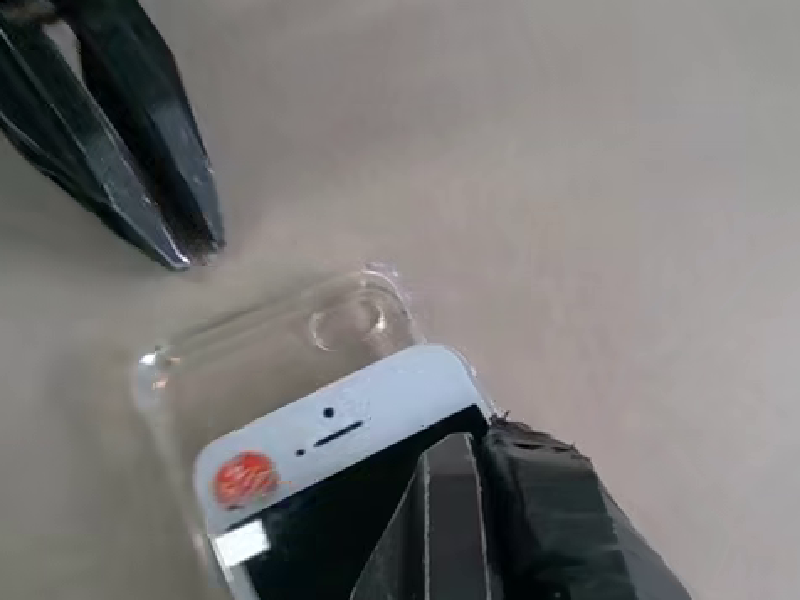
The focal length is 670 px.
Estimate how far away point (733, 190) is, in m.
0.16
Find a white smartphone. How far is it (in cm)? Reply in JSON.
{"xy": [298, 491], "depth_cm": 12.0}
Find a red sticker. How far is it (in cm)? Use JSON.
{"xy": [246, 476], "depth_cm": 12.1}
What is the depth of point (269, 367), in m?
0.14
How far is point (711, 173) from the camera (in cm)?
16.5
